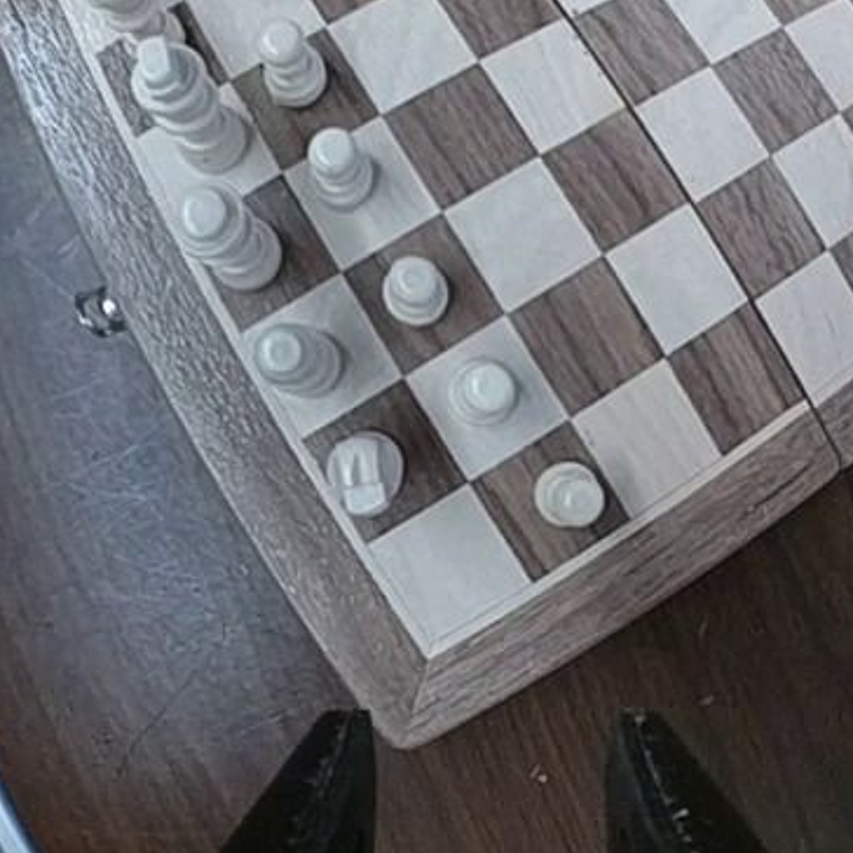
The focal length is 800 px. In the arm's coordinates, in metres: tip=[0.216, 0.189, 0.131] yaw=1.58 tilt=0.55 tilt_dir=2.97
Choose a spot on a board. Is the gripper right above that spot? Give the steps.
Board: pixel (725, 162)
Going straight down, the gripper lands at: (449, 598)
Offset right in the picture: about 0.077 m
Offset up in the picture: about 0.111 m
Picture right, in the arm's axes = (cos(yaw), sin(yaw)) = (cos(1.58), sin(1.58)) = (-0.009, 1.000)
Picture up, in the arm's axes = (-sin(yaw), cos(yaw)) = (-1.000, -0.009)
Move = offset right * picture right + offset up * picture up = 0.077 * (-0.009, 1.000) + 0.111 * (-1.000, -0.009) = (-0.112, 0.076) m
New position = tip + move = (0.216, 0.189) + (-0.112, 0.076) = (0.104, 0.265) m
Length of the move = sqrt((-0.112)^2 + 0.076^2) = 0.135 m
Lined up (within 0.02 m)? 0.135 >= 0.02, so no
